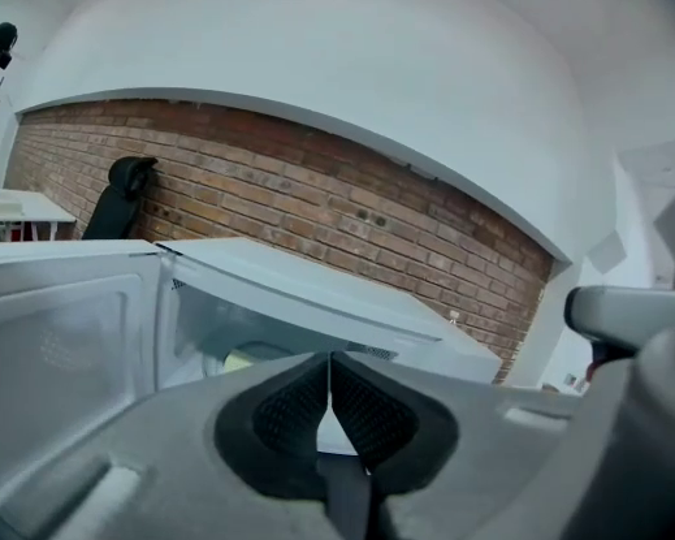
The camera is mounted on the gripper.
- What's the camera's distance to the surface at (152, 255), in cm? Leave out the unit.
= 14.9
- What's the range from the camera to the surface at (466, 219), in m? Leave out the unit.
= 0.710
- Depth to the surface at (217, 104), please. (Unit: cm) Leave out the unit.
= 54.8
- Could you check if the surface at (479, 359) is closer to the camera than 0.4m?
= yes
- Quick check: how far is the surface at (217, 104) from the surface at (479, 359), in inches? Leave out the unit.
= 41.7
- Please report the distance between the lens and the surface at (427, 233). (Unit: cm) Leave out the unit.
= 70.4
